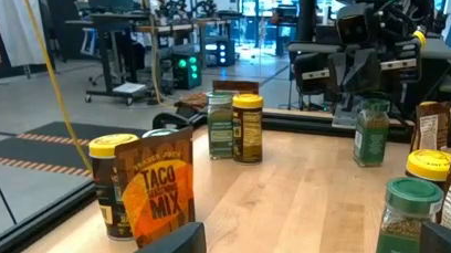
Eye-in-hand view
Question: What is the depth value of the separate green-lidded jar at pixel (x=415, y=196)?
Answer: 27.4 cm.

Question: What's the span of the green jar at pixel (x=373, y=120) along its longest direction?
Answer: 10.8 cm.

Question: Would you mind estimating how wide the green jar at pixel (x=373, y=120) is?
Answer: 4.9 cm.

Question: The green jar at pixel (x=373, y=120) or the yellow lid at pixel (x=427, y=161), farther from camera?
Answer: The green jar.

